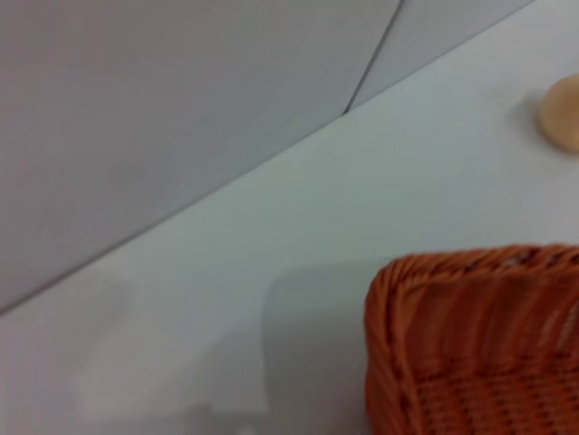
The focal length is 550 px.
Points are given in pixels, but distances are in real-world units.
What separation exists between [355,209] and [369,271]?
0.148ft

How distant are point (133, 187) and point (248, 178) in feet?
0.323

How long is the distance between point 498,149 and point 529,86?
0.086 m

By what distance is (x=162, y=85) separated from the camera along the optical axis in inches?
9.19

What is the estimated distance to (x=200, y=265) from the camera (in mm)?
324

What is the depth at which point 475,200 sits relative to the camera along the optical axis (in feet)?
1.296

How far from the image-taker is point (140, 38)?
0.675 feet

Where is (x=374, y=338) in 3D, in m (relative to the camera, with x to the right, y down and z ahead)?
(0.039, 0.051, 0.238)

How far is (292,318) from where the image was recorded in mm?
319

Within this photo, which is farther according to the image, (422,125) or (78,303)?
(422,125)

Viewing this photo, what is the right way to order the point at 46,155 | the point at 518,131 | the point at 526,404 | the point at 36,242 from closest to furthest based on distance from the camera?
1. the point at 46,155
2. the point at 36,242
3. the point at 526,404
4. the point at 518,131

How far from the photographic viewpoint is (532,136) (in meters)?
0.441

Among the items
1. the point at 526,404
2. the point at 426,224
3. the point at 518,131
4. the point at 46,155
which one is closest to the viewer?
the point at 46,155

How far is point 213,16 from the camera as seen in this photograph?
0.222 meters

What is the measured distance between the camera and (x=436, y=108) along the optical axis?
1.421 ft

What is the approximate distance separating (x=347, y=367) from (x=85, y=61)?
21.0 centimetres

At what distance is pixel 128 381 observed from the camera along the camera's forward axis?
28.3 centimetres

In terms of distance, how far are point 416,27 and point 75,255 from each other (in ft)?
0.851

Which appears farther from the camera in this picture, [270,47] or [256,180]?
[256,180]

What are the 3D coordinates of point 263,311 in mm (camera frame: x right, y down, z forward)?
(-11, 53, 318)

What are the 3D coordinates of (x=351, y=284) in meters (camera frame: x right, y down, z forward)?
(0.042, 0.040, 0.339)

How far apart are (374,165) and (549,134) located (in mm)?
154

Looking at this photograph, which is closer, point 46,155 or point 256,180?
point 46,155
